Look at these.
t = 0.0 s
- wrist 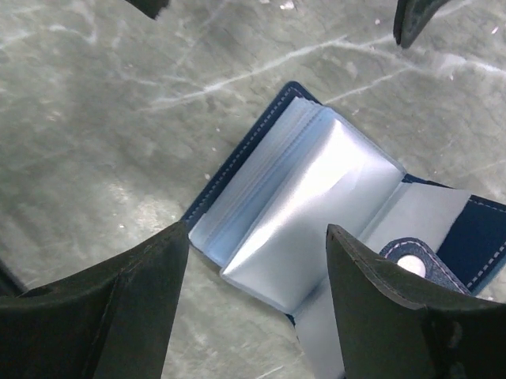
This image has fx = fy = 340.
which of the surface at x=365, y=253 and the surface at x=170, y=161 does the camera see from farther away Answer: the surface at x=170, y=161
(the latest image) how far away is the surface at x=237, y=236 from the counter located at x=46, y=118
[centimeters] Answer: 12 centimeters
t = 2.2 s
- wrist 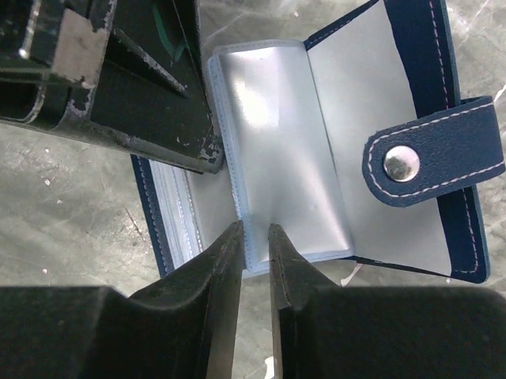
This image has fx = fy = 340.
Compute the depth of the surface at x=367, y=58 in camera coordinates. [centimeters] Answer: 12 centimeters
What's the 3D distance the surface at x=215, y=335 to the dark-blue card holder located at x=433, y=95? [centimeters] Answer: 10 centimeters
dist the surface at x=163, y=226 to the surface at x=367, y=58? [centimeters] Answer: 11 centimeters
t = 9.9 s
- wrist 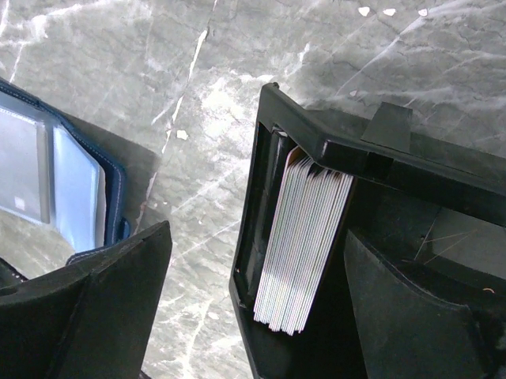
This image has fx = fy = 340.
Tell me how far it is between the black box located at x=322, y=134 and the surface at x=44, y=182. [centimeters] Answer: 25 centimeters
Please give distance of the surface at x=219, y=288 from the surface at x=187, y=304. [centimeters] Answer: 4 centimeters
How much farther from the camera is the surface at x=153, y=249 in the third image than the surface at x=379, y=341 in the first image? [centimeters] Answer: 5 centimeters
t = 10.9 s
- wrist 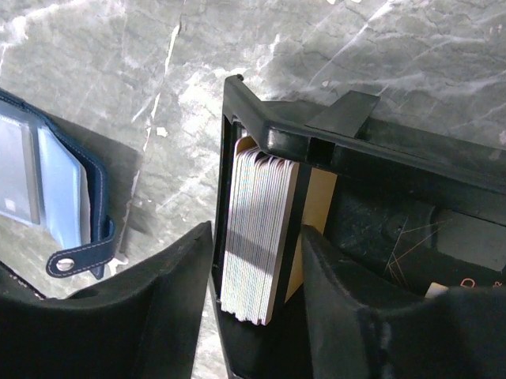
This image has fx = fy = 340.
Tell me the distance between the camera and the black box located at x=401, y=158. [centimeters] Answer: 8 centimeters
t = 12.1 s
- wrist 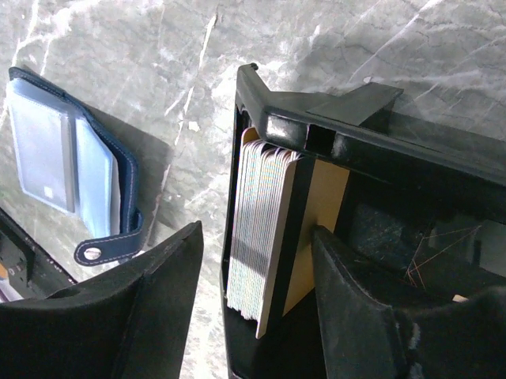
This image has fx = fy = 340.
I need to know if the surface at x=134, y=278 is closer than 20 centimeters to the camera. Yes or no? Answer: yes
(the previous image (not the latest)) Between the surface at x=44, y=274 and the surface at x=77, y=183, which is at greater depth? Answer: the surface at x=44, y=274
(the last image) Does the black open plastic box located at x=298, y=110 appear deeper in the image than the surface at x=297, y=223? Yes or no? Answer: no
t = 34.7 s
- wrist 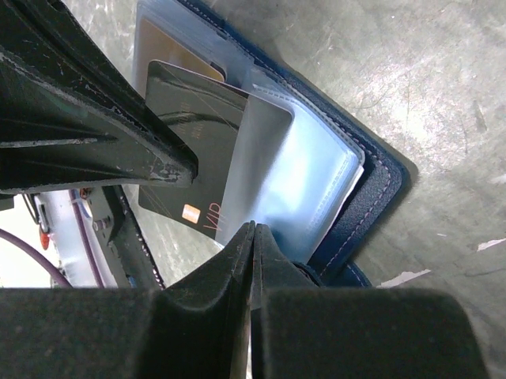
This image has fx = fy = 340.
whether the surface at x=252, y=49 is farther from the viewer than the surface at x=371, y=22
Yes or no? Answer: yes
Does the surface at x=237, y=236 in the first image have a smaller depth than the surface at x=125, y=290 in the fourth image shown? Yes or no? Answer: no
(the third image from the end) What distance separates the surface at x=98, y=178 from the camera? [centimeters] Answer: 22 centimeters
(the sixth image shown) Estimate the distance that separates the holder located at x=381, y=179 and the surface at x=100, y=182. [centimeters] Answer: 11 centimeters
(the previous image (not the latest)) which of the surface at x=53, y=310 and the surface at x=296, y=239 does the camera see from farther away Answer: the surface at x=296, y=239
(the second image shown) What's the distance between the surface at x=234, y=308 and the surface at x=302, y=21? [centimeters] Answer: 14 centimeters
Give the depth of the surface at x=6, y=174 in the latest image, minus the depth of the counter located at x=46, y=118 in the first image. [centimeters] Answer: -5 centimeters
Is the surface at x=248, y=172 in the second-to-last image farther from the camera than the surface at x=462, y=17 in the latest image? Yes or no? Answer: yes
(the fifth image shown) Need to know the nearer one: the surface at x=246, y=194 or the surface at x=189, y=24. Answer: the surface at x=246, y=194
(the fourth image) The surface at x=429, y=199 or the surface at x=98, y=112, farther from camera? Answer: the surface at x=98, y=112
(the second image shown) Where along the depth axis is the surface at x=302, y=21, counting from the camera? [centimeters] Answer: 17 centimeters
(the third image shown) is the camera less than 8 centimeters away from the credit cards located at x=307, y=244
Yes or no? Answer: no
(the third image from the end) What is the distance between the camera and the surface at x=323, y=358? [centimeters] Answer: 9 centimeters
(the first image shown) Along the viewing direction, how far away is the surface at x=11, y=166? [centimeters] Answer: 19 centimeters
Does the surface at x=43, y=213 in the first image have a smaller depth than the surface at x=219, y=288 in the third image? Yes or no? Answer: yes
